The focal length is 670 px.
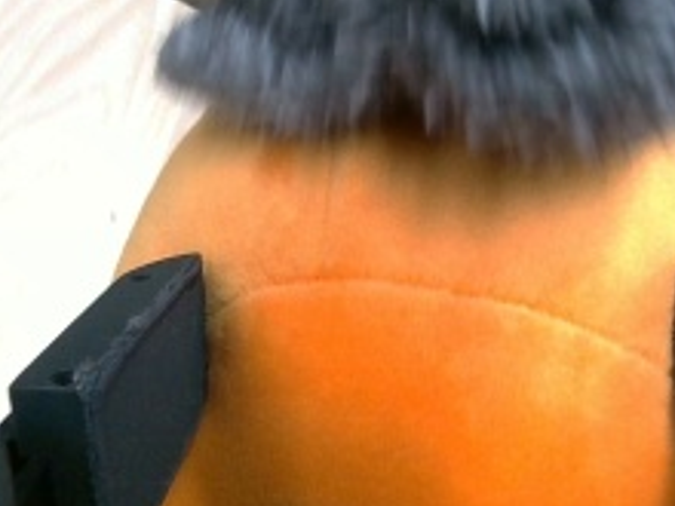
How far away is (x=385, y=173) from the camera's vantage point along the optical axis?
0.277 ft

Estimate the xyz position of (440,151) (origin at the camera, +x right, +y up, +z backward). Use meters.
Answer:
(0.013, 0.013, -0.083)

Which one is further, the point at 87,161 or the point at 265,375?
the point at 87,161

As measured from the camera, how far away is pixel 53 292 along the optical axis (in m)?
0.202

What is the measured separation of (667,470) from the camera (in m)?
0.083

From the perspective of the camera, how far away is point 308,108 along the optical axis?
0.086 m

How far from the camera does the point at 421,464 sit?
80 mm

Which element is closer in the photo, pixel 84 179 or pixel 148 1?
pixel 84 179

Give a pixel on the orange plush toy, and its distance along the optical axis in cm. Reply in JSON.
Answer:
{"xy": [455, 421], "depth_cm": 7.9}

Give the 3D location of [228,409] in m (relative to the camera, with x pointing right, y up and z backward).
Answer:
(-0.014, -0.021, -0.090)

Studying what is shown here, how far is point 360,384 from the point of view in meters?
0.082

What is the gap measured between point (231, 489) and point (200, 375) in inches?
0.62

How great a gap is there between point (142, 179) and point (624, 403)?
0.180 meters

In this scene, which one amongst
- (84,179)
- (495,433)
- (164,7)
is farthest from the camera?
(164,7)

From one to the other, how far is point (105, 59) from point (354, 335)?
0.214 m

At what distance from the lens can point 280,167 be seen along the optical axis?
91mm

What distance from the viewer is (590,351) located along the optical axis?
0.268 ft
